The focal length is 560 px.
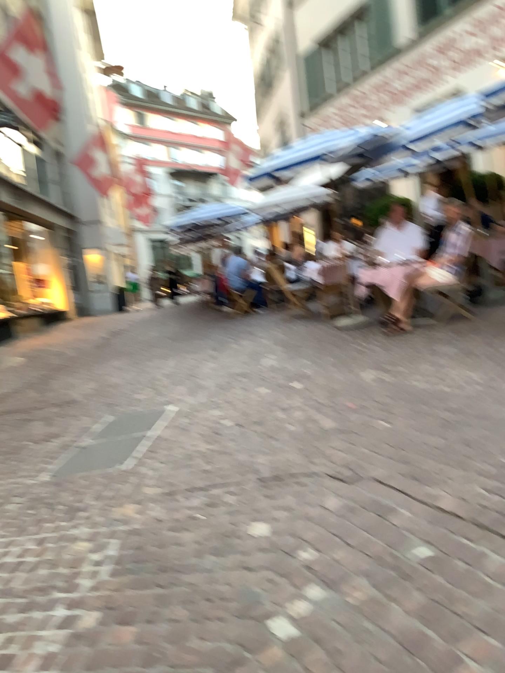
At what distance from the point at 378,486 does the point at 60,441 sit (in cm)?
279

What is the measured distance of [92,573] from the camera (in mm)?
2520

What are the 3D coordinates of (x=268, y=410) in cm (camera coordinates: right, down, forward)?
(13, 62, 431)

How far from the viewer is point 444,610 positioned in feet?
6.15

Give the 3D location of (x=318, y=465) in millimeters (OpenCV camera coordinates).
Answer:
(376, 766, 3152)

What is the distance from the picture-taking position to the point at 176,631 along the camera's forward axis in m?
2.04

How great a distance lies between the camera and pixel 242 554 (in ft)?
8.00

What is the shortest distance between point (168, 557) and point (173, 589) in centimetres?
25

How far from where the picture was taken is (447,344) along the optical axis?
4.51m

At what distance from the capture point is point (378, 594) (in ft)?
6.60

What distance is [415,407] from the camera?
3764mm

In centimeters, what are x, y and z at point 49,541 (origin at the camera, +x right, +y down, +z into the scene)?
(-104, 110, 289)

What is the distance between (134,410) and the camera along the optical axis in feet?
16.4

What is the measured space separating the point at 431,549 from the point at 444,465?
0.74m

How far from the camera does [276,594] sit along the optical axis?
2.14 meters

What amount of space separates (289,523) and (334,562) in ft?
1.30

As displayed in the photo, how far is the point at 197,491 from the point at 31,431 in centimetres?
240

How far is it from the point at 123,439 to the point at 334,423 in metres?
1.62
